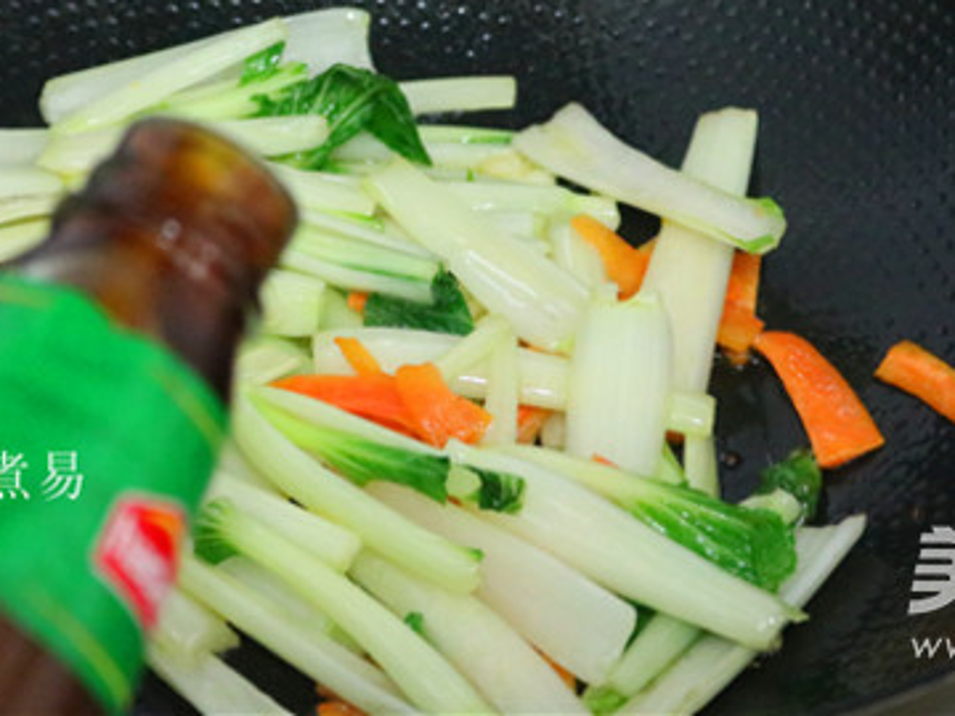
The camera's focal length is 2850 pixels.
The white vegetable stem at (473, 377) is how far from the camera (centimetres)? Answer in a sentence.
The white vegetable stem at (473, 377) sits about 55.2 cm away.
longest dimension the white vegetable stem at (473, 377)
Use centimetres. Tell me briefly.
Approximately 7.9 cm.
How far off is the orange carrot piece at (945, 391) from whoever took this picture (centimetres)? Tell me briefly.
Estimated at 55.8 cm.
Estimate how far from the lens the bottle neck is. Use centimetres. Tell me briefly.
Maybe 36.7 cm.
